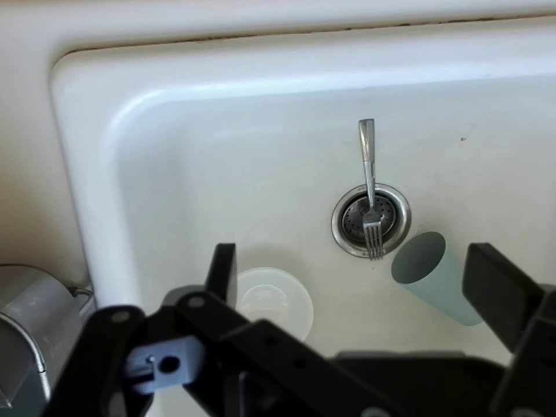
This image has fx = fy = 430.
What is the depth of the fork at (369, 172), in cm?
60.5
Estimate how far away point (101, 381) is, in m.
0.086
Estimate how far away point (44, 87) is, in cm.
37.1
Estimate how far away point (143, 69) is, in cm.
35.6
